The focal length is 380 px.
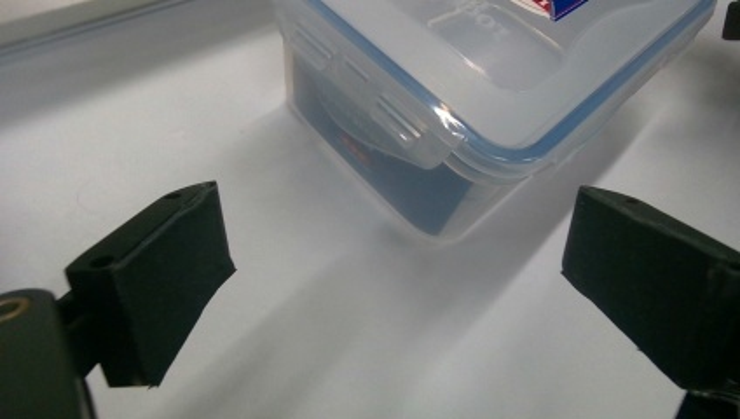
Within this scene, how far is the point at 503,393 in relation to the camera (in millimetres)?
140

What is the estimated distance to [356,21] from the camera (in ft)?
0.410

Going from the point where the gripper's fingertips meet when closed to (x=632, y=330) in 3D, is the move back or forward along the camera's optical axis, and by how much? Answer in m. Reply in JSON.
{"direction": "back", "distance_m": 0.035}

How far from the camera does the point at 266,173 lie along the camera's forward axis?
0.556 ft

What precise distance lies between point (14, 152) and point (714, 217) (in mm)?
341

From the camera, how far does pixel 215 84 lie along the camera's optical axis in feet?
0.627

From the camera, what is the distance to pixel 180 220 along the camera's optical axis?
7.6cm

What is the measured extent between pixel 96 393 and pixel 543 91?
0.560ft

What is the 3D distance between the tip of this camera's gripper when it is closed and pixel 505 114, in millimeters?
46

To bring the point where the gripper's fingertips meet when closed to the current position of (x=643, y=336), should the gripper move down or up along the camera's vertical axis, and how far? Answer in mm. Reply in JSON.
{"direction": "down", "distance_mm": 23}

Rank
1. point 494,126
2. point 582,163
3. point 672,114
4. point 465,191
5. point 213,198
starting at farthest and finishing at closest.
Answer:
point 672,114
point 582,163
point 465,191
point 494,126
point 213,198

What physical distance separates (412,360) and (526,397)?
0.147 feet

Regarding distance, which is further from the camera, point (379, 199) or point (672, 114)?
point (672, 114)

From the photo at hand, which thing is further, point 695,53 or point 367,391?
point 695,53

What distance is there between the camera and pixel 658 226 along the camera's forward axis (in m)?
0.071

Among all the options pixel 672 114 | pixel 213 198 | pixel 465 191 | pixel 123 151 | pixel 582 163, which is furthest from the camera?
pixel 672 114

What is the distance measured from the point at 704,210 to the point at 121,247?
10.65 inches

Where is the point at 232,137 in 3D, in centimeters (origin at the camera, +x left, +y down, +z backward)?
(6.4, -3.4, -17.6)

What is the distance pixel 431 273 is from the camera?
0.523 feet

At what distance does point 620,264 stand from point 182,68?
205 mm

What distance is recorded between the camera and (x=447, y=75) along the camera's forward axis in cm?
12.1

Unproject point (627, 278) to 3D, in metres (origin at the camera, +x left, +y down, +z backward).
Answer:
(-0.053, 0.014, -0.078)

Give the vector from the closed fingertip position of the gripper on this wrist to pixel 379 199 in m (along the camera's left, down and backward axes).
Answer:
(0.006, -0.006, -0.062)

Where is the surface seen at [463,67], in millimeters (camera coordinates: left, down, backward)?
(-31, -47, -124)

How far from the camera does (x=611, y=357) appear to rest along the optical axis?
155 mm

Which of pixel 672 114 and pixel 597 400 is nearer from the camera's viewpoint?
pixel 597 400

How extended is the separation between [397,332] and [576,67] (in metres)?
0.118
